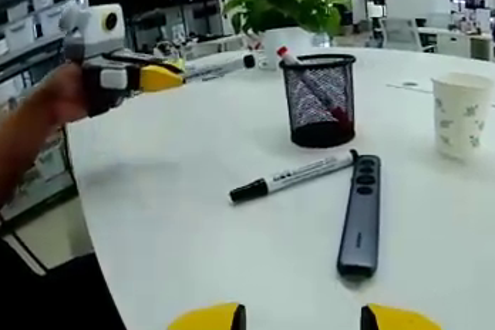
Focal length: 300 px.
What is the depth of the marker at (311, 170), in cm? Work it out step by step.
Physical size: about 13.2 cm
Edges: (230, 198), (357, 155)
Size in pixels = sqrt((357 - 230)^2 + (198 - 155)^2) = 134 px
Depth = focal length * physical size / size in pixels = 300 * 13.2 / 134 = 29.6 cm
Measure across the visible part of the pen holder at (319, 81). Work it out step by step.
Physical size: about 7.5 cm
Edges: (288, 100), (353, 100)
Size in pixels = 353 - 288 = 65 px
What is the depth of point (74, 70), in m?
0.280
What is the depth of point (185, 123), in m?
0.510
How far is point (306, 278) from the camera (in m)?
0.181
